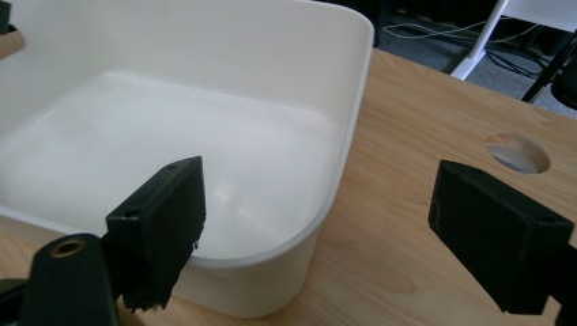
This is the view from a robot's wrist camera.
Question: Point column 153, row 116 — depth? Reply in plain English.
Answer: In camera coordinates, point column 153, row 116 has a depth of 267 mm.

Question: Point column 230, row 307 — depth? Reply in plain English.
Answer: In camera coordinates, point column 230, row 307 has a depth of 136 mm.

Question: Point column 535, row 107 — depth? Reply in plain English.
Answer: In camera coordinates, point column 535, row 107 has a depth of 294 mm.

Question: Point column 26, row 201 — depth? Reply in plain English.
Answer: In camera coordinates, point column 26, row 201 has a depth of 205 mm.

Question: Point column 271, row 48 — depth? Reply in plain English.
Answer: In camera coordinates, point column 271, row 48 has a depth of 243 mm.

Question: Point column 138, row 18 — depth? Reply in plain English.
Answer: In camera coordinates, point column 138, row 18 has a depth of 262 mm.

